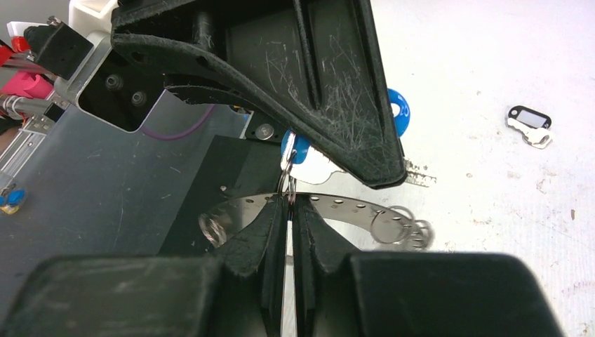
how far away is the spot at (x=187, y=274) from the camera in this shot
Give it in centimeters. About 3.3 centimeters
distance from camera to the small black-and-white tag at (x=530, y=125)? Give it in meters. About 0.390 meters
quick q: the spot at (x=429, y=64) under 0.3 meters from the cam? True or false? False
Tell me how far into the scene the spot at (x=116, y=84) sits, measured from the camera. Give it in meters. About 0.161 meters
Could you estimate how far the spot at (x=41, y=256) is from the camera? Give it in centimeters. About 46.3 centimeters
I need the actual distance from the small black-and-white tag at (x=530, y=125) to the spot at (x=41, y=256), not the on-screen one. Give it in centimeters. About 72.4 centimeters
